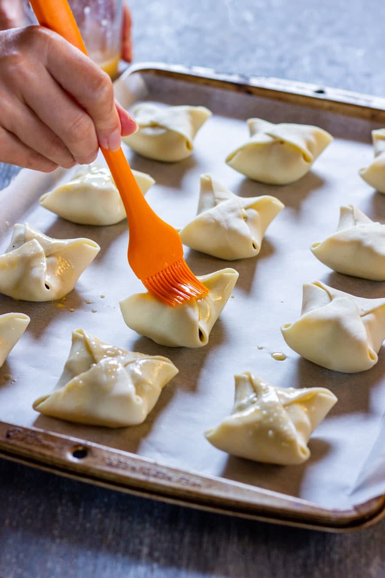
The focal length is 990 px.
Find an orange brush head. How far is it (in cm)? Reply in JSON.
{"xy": [175, 284], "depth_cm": 61.1}
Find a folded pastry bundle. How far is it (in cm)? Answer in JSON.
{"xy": [106, 385], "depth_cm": 54.4}
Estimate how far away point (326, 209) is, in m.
0.727
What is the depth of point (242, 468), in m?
0.523
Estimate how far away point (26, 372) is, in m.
0.580
